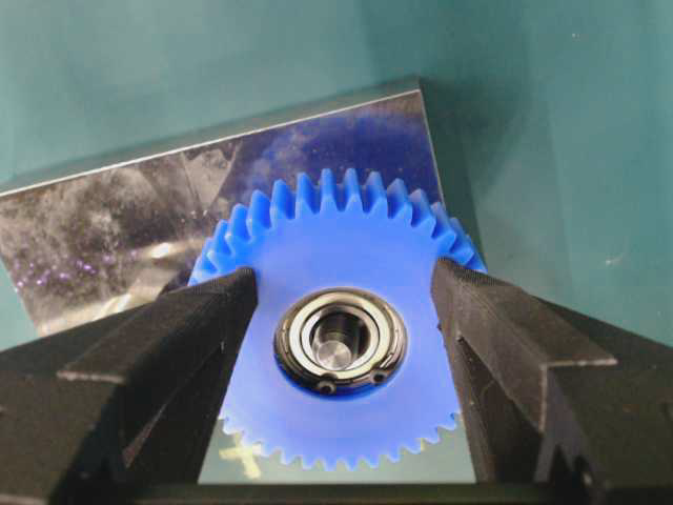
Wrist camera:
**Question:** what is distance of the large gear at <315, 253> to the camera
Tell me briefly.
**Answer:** 16.0 centimeters from the camera.

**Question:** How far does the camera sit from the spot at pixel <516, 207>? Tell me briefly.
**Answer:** 23.7 centimeters or so.

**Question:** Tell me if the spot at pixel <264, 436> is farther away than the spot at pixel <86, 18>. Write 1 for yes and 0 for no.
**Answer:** 0

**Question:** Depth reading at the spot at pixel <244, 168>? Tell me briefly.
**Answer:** About 21.1 centimeters from the camera.

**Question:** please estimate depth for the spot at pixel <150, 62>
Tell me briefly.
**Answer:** About 22.4 centimeters from the camera.

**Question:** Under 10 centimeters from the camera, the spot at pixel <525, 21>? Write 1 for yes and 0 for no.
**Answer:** 0

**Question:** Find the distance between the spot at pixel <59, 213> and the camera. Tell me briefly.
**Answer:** Looks like 22.2 centimeters.

